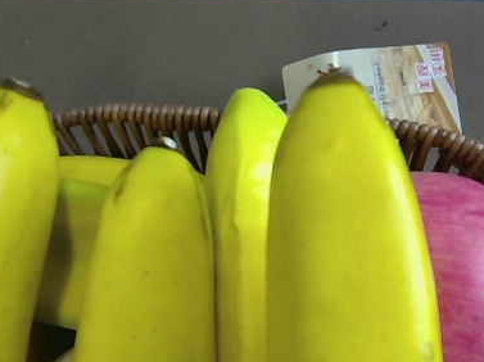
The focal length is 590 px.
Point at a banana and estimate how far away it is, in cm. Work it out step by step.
Position in the image: (354, 344)
Endpoints: (269, 334), (438, 323)
Span in pixels = √((438 - 269)² + (334 - 323)²) = 169 px
Actual span ≈ 3.3 cm
Depth = focal length · actual span / span in pixels = 590 · 3.3 / 169 = 11.5 cm
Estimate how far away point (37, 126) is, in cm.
18.0
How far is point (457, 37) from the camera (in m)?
0.254
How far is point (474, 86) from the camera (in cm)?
25.2
